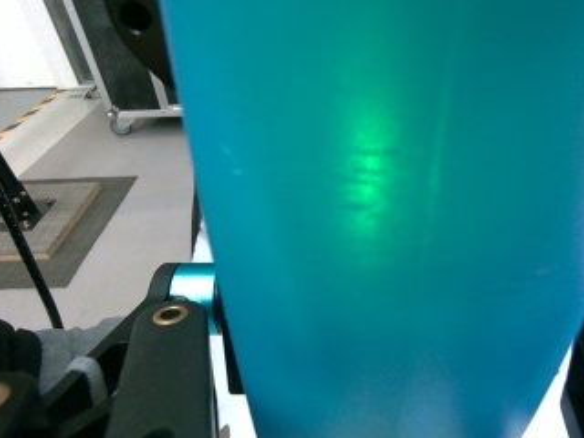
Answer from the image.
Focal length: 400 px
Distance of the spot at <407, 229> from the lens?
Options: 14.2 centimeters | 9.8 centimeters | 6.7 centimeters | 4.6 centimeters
4.6 centimeters
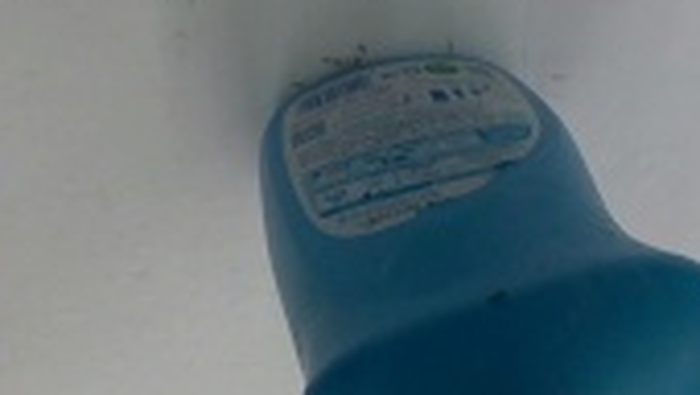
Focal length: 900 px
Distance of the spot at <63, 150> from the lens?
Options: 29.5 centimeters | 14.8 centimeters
29.5 centimeters
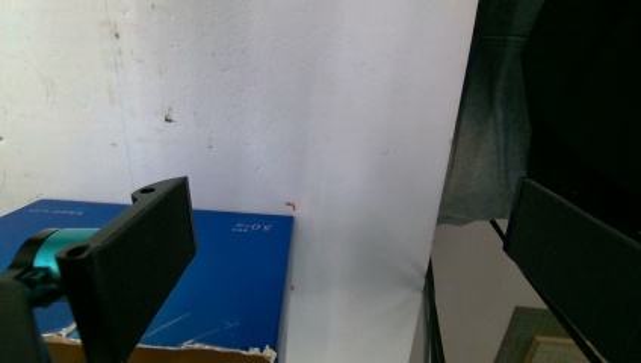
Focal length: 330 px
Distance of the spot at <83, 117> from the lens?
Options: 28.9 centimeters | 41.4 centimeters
28.9 centimeters
